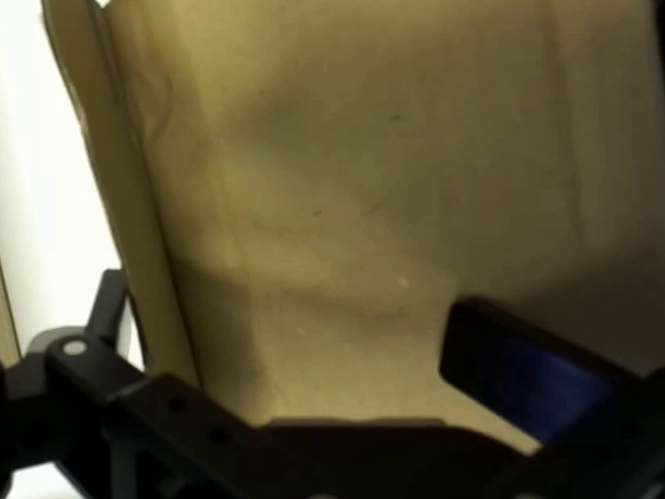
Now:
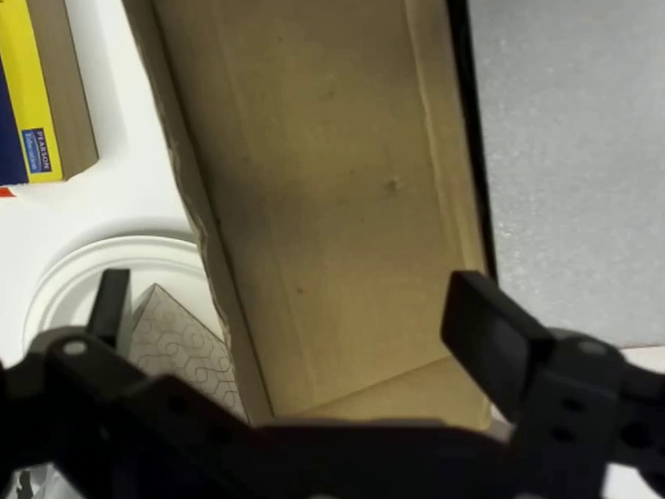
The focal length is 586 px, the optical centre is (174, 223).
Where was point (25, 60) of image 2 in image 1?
out of view
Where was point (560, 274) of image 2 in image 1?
out of view
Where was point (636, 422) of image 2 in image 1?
on the gripper
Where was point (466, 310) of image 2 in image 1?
on the gripper
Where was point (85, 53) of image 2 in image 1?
[7, 233]
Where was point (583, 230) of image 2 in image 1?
out of view
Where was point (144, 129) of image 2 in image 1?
hidden
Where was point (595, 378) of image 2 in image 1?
on the gripper
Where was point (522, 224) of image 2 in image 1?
out of view
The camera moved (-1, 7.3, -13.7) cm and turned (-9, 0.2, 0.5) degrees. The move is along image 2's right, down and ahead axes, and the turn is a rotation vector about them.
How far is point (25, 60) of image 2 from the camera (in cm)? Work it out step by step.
In image 1: out of view, so can't triangulate
Depth by eye ≈ 32.5 cm
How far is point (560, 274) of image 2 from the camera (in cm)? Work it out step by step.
In image 1: out of view, so can't triangulate
Depth by eye ≈ 26.9 cm
